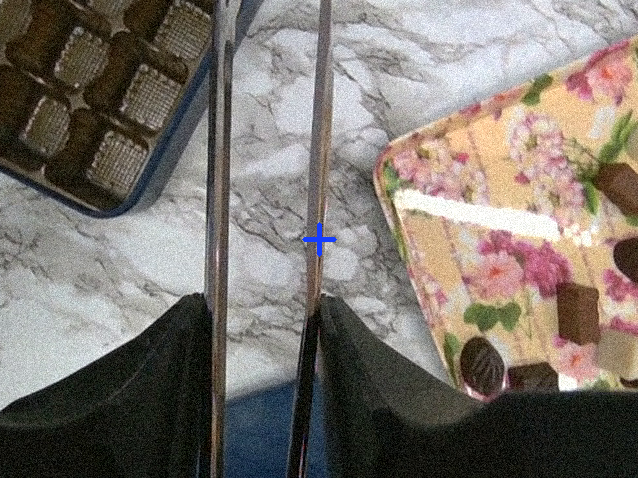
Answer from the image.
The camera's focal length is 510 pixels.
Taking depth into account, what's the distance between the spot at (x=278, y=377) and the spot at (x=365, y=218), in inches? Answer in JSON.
{"result_in": 4.5}
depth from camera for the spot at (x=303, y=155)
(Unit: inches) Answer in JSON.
{"result_in": 12.3}
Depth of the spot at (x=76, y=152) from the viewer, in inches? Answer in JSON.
{"result_in": 10.7}
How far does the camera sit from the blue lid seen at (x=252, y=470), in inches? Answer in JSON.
{"result_in": 12.8}
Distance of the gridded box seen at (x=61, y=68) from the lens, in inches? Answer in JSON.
{"result_in": 11.1}
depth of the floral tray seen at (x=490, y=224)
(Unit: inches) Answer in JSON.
{"result_in": 12.9}
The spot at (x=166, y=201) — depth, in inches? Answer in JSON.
{"result_in": 12.0}
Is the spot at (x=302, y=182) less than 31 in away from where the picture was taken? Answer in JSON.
{"result": true}
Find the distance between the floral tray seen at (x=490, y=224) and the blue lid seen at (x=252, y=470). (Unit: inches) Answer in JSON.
{"result_in": 8.6}
